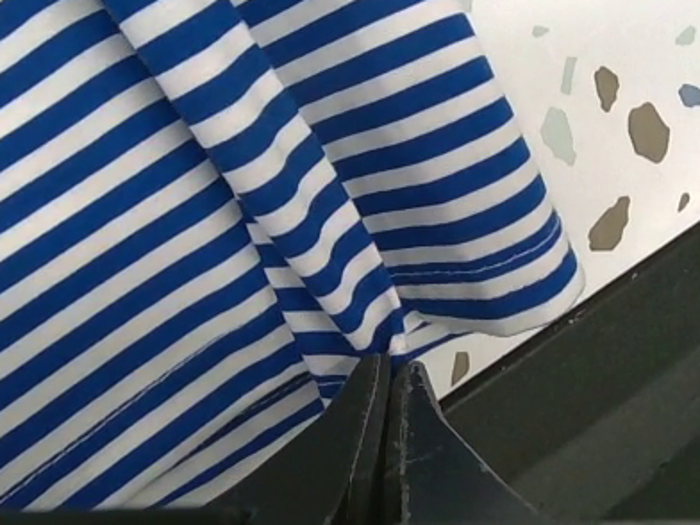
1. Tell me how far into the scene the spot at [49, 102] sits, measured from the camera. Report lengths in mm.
147 mm or so.
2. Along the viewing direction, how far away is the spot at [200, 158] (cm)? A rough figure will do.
It's about 16 cm away.
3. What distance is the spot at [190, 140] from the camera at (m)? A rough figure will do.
I'd say 0.16 m.
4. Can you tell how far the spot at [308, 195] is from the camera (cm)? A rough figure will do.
Close to 16 cm.
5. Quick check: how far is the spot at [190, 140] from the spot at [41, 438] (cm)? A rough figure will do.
roughly 7 cm
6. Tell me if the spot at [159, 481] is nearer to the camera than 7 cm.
No.
